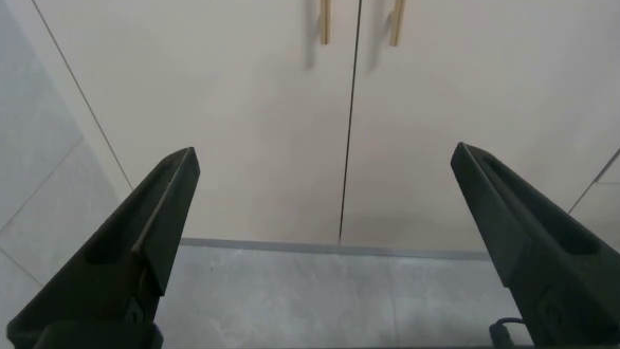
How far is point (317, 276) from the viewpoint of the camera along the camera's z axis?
78.1 centimetres

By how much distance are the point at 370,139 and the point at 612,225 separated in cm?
48.9

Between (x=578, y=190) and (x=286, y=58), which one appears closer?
(x=286, y=58)

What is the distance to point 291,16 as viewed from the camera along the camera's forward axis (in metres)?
0.388

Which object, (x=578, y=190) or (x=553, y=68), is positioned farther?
(x=578, y=190)

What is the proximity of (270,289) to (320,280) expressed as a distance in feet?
0.366

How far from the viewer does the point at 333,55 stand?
420 millimetres

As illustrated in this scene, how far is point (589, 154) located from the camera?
20.09 inches

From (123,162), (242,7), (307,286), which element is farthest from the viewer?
(307,286)

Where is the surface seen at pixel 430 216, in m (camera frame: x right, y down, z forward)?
(0.217, 0.075, 0.628)

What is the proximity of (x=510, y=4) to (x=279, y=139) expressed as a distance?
32.5 centimetres

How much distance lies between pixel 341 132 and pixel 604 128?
1.180ft

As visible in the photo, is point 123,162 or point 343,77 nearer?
point 343,77

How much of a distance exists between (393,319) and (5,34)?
77.3 cm

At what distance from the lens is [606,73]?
0.422 m

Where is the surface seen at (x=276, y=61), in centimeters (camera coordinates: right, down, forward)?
(-4.2, -14.1, 42.8)

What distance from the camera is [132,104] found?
1.573 feet

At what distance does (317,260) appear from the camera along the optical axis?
80.9 centimetres

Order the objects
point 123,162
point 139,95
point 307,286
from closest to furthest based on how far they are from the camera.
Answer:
point 139,95, point 123,162, point 307,286

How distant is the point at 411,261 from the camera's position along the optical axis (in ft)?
2.641

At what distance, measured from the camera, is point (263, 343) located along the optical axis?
68.3 cm

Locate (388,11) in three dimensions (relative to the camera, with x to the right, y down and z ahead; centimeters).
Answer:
(8.7, -18.1, 38.0)

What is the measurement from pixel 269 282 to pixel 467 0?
642 mm
